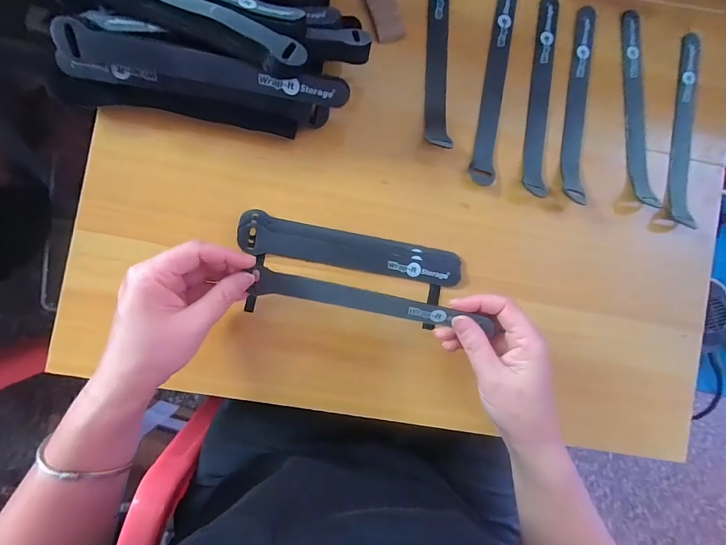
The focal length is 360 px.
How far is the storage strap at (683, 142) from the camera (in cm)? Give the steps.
Endpoints: (685, 34), (680, 224)
Actual size ≈ 19.0 cm
Apparent size = √((685 − 680)² + (224 − 34)²) = 190 px
Depth = focal length × actual size / apparent size = 360 × 19.0 / 190 = 36.0 cm
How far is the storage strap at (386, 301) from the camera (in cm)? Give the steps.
Endpoints: (255, 281), (493, 321)
Actual size ≈ 19.6 cm
Apparent size = √((493 − 255)² + (321 − 281)²) = 241 px
Depth = focal length × actual size / apparent size = 360 × 19.6 / 241 = 29.3 cm
